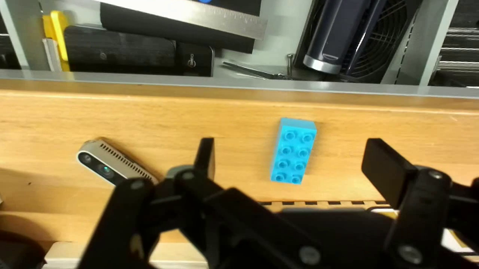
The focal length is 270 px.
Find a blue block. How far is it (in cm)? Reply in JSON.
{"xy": [296, 133], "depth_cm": 25.0}
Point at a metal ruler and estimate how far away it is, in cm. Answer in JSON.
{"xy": [197, 13], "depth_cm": 32.9}
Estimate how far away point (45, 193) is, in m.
0.33
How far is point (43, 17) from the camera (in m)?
0.37
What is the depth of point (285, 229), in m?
0.07
